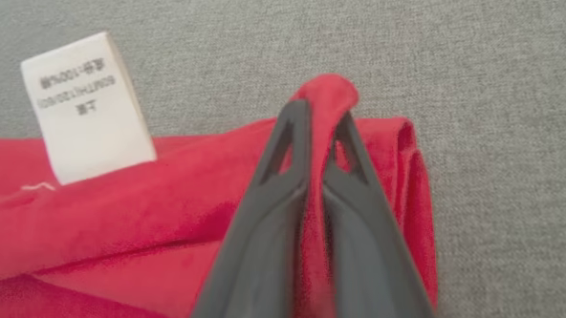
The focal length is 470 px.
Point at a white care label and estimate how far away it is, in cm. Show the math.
Position in the image: (77, 82)
Endpoints: (66, 46), (107, 171)
Size in pixels = √((107 − 66)² + (171 − 46)²) = 132 px
True size ≈ 3.2 cm
Distance = focal length × true size ÷ size in pixels = 470 × 3.2 ÷ 132 = 11.4 cm
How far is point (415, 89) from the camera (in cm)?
16.0
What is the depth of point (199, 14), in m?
0.227
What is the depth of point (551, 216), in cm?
12.2
